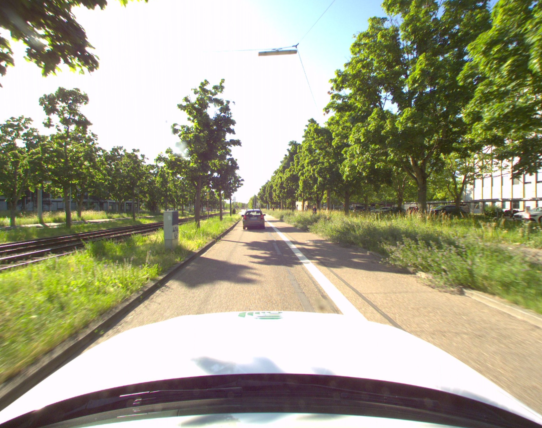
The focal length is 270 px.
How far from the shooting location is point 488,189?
57928 mm

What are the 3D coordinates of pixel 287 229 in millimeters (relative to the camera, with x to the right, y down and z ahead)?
(1145, 1094, 19797)

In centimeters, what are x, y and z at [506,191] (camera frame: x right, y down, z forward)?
(4476, -429, 5473)

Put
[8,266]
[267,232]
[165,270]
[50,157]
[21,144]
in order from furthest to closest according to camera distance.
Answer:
[21,144], [50,157], [267,232], [8,266], [165,270]

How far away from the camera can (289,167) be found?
4944cm

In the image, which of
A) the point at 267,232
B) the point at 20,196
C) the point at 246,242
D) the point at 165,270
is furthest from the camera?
the point at 20,196

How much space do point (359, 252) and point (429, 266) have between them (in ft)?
12.0

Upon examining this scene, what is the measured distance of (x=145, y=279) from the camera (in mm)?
5282

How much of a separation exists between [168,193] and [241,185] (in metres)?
12.3

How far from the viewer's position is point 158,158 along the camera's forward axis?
12881mm

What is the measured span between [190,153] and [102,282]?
10975 millimetres

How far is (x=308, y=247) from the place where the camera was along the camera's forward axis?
1057 cm

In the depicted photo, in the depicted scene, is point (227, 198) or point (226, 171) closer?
point (226, 171)

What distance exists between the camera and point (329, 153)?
3005 cm

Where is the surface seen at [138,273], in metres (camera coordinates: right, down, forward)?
(-2.66, 1.18, 5.34)

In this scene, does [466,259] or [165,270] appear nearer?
[466,259]

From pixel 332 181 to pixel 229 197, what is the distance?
55.3 feet

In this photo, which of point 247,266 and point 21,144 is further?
point 21,144

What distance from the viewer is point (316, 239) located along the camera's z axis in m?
13.5

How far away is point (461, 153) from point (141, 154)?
31.4 meters

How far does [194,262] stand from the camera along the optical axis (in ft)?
26.1

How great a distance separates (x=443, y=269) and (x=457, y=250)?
51.6 inches

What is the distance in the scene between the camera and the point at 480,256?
18.0 feet
